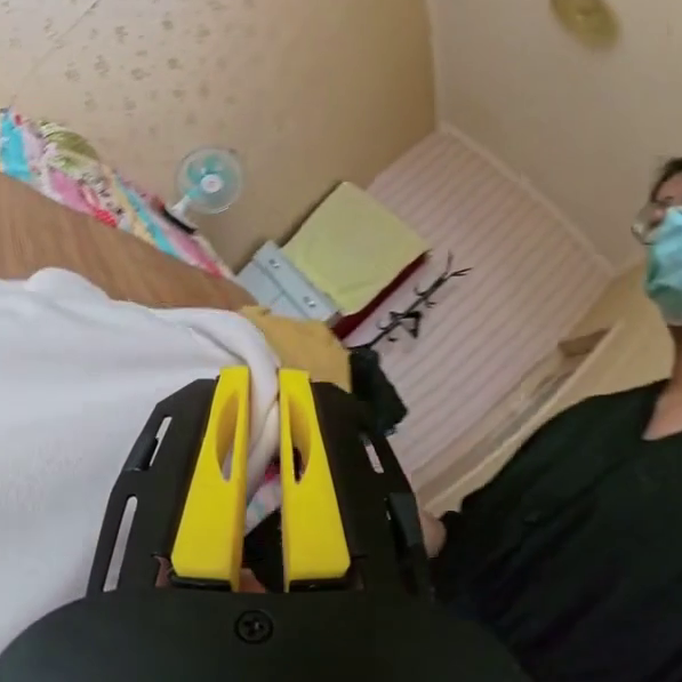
true distance the spot at <158, 240> to the spot at <176, 263> (metres) = 0.18
the spot at <171, 226> distance from viewpoint (metres) = 1.78
lens-to-spot at <166, 173> distance (metres) = 1.93
farther from camera (the spot at <297, 163> vs the spot at <176, 263>) = spot at <297, 163>
viewer distance to the spot at <185, 283> (metres) = 1.26
